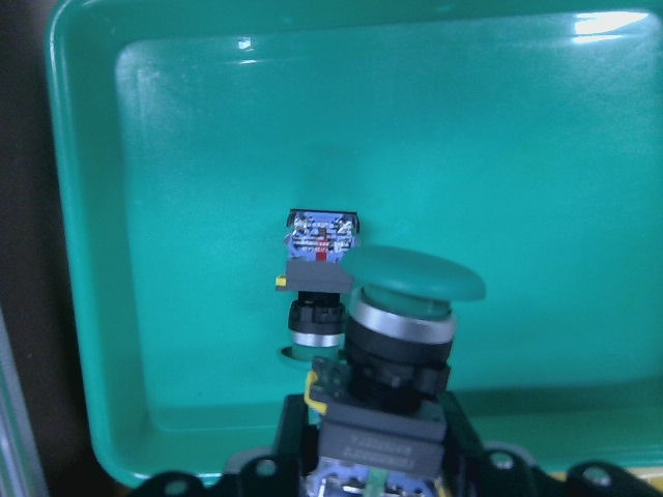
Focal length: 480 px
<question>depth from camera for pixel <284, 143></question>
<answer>about 24.9 cm</answer>
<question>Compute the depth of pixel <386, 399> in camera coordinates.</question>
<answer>about 12.8 cm</answer>
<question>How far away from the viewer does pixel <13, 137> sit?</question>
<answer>about 25.4 cm</answer>
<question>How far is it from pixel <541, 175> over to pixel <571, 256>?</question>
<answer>about 4.6 cm</answer>
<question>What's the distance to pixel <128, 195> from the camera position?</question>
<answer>about 25.3 cm</answer>
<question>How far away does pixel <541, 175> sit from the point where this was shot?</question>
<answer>about 25.1 cm</answer>
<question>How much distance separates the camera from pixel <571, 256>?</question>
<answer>about 25.6 cm</answer>
